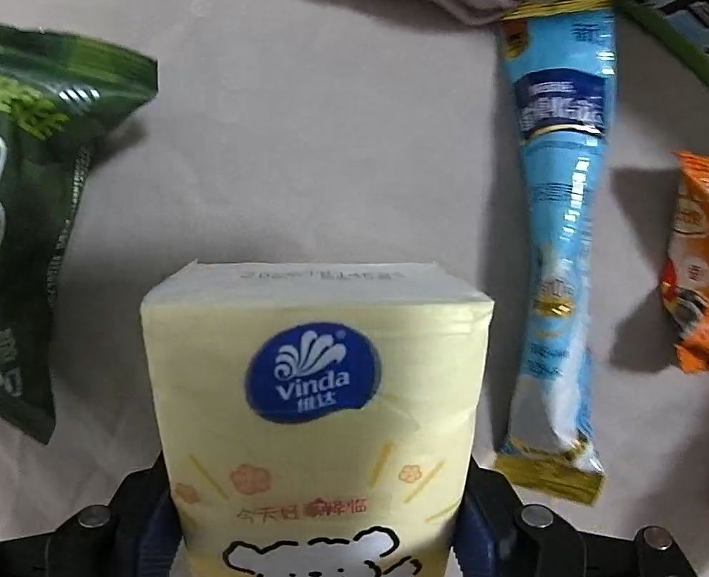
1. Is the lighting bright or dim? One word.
Dim
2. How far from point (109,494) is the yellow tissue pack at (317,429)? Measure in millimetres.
89mm
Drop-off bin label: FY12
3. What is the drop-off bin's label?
It's FY12.
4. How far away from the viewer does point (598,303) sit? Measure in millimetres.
123mm
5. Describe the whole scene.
A black gripper is around a pale yellow Vinda pack with a cartoon animal on it, above a light grey surface. A long blue packet with gold ends lies to the right, with part of an orange packet beyond it. Part of a dark green package is visible on the left.
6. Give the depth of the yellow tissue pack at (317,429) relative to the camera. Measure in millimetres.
71mm
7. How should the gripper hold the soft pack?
Grip it gently by its sides so it doesn't get crushed.
